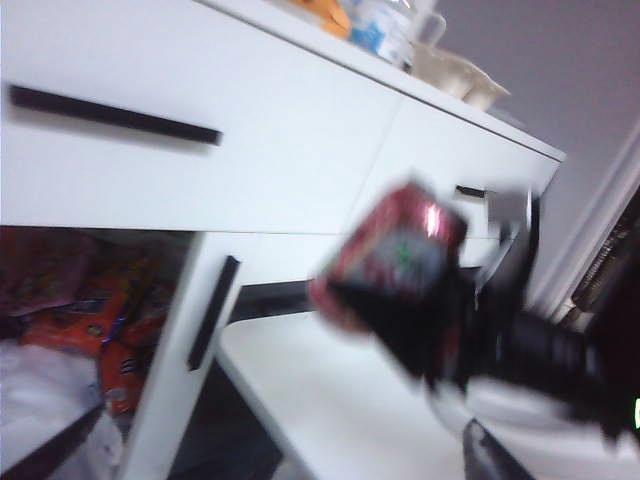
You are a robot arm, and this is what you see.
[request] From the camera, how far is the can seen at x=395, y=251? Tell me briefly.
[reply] The can seen at x=395, y=251 has a depth from the camera of 271 millimetres.
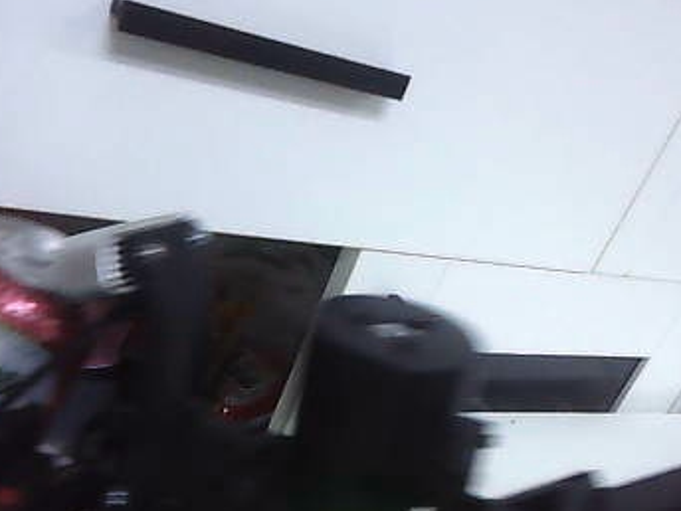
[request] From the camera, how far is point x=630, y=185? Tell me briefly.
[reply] Point x=630, y=185 has a depth from the camera of 596 millimetres.
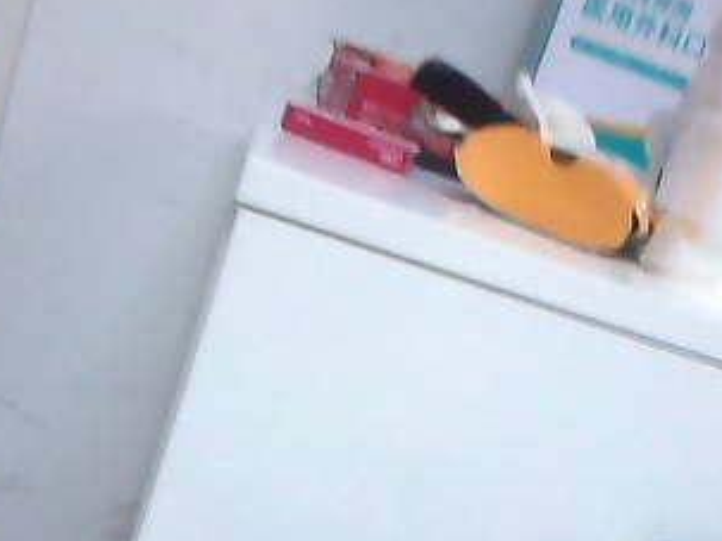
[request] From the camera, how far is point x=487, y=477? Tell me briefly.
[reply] Point x=487, y=477 has a depth from the camera of 464 millimetres.
